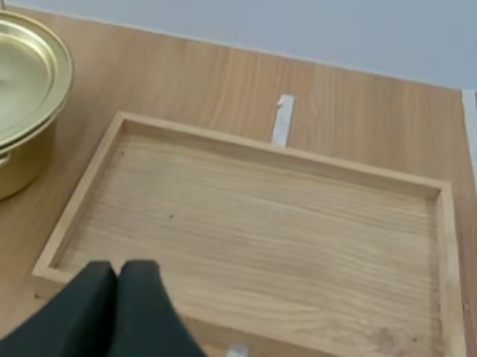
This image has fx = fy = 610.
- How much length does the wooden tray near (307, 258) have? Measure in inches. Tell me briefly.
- The real-world length of the wooden tray near (307, 258) comes to approximately 10.3in.
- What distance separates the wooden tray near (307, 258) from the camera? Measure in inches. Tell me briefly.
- Seen from the camera, the wooden tray near (307, 258) lies at a depth of 16.3in.
